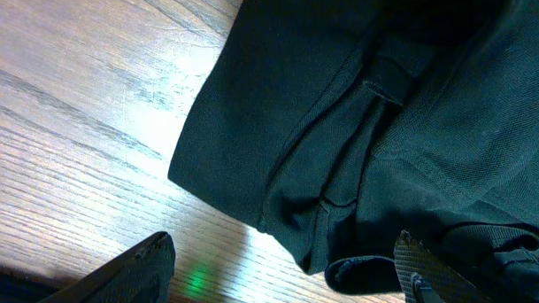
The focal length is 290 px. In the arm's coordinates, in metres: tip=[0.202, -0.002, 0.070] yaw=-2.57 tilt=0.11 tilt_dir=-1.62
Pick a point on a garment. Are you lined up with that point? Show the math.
Garment: at (374, 128)
Spot straight below the gripper: (275, 157)
Gap right in the image ≈ 0.051 m
Gap up in the image ≈ 0.021 m
Image right, in the arm's axes = (cos(yaw), sin(yaw)) = (cos(-2.57), sin(-2.57)) = (-0.841, -0.541)
Image up, in the arm's axes = (-sin(yaw), cos(yaw)) = (0.541, -0.841)
Move = gap right * image right + gap up * image up = 0.051 * (-0.841, -0.541) + 0.021 * (0.541, -0.841) = (-0.032, -0.045) m
Target = tip + move = (0.202, -0.002) + (-0.032, -0.045) = (0.170, -0.047) m
Length of the move = sqrt((-0.032)^2 + (-0.045)^2) = 0.055 m
Lined up (within 0.02 m)? 0.055 >= 0.02, so no
